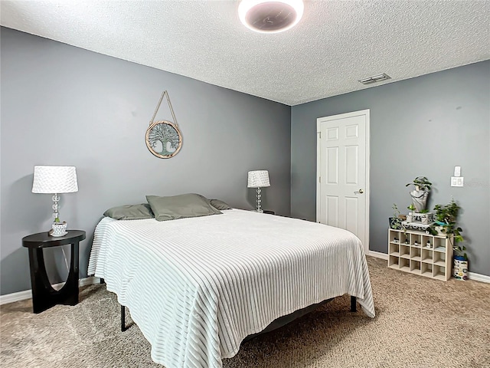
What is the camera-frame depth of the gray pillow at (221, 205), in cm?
353.9
